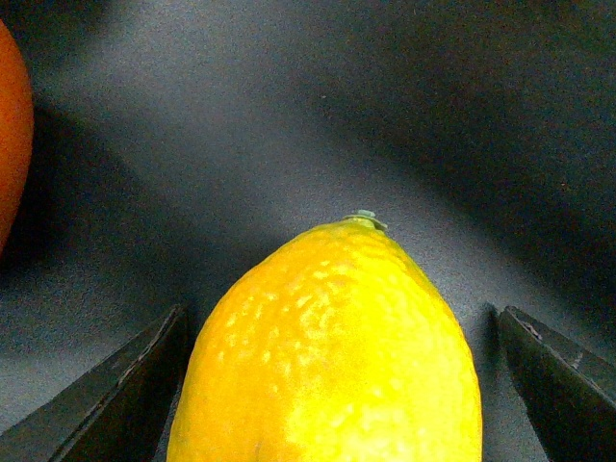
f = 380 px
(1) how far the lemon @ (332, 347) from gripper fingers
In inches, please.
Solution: 1.5
